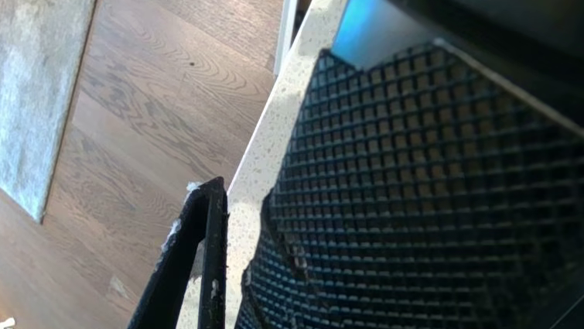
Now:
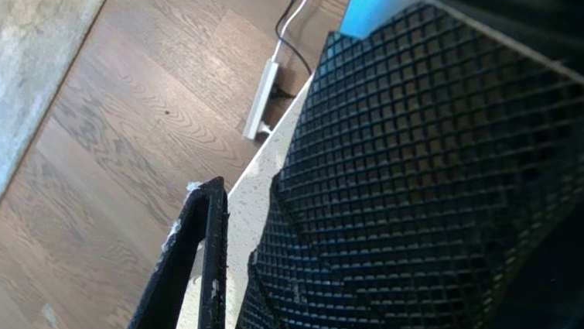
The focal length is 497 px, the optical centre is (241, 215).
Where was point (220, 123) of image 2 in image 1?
[249, 64]
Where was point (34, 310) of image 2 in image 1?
[103, 283]
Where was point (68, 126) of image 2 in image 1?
[98, 97]
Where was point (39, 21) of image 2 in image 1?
out of view
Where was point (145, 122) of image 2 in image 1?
[171, 79]
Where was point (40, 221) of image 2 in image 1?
[91, 196]
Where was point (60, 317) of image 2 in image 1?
[128, 287]
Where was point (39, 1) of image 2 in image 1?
out of view
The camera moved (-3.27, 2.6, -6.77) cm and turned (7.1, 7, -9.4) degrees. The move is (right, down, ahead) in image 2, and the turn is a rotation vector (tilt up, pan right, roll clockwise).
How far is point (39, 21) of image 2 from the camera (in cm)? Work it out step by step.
Match in image 1: out of view, so can't triangulate
Depth ≈ 183.5 cm
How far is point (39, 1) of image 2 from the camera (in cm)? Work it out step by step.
Match in image 1: out of view, so can't triangulate
Depth ≈ 183.3 cm
